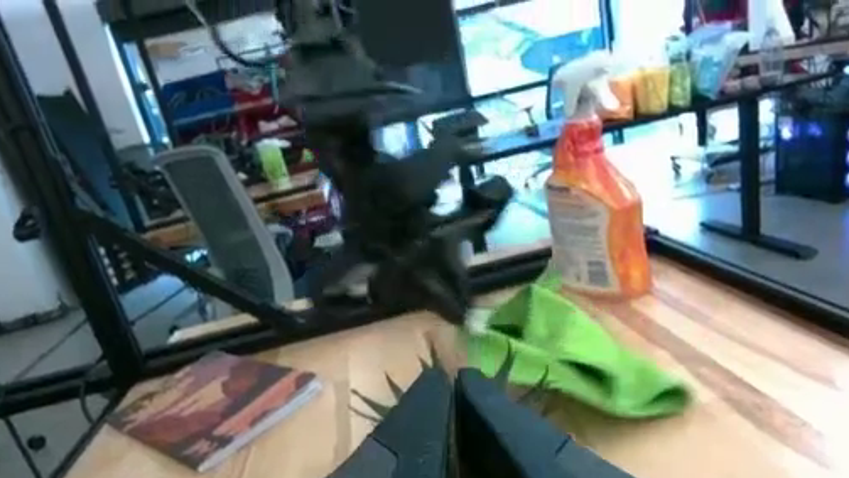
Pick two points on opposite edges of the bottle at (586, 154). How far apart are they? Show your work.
Actual size ≈ 26.1 cm
Endpoints: (574, 61), (606, 295)
Size in the image = √((606 − 574)² + (295 − 61)²) = 236 px
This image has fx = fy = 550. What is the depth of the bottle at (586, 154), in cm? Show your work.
Depth = focal length × actual size / size in the image = 550 × 26.1 / 236 = 60.8 cm
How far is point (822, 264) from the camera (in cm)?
237.8
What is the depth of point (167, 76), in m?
3.274
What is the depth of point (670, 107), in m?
2.135
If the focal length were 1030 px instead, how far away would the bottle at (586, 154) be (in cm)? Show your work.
Depth = focal length × actual size / size in the image = 1030 × 26.1 / 236 = 113.9 cm
